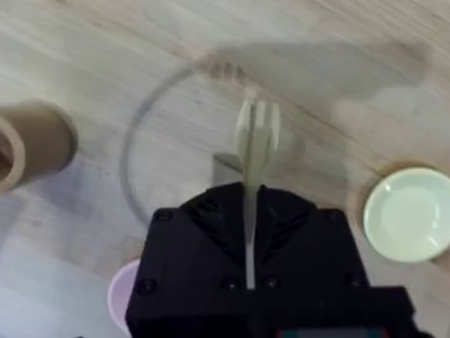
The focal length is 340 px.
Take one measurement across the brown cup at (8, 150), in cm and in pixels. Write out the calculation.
Actual span ≈ 5.1 cm
Edge pixels: (4, 106), (13, 187)
Span in pixels = √((13 - 4)² + (187 - 106)²) = 81 px
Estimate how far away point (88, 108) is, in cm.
26.0
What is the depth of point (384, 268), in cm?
29.2
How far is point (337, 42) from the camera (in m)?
0.25
